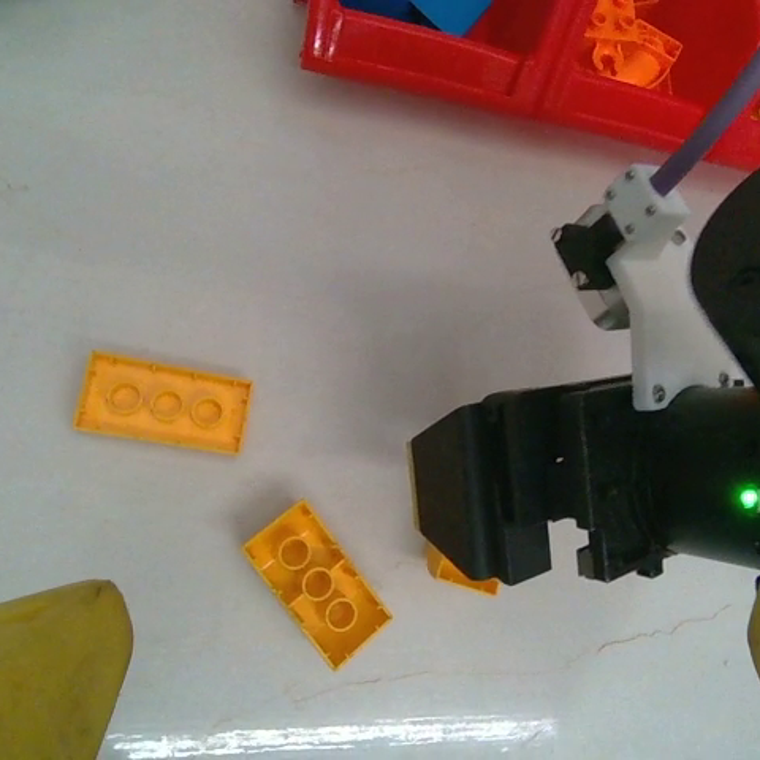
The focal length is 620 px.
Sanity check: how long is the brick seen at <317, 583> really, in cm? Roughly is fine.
The longest measurement of the brick seen at <317, 583> is around 6 cm.
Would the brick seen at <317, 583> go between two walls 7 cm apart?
Yes.
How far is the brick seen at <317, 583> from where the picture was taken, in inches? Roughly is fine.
Relative to the camera, the brick seen at <317, 583> sits at a depth of 10 in.
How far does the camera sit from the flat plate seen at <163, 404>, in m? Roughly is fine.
The camera sees the flat plate seen at <163, 404> at a depth of 0.25 m.
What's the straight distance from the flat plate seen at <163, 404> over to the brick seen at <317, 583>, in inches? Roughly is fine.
The 3D distance between the flat plate seen at <163, 404> and the brick seen at <317, 583> comes to 4 in.
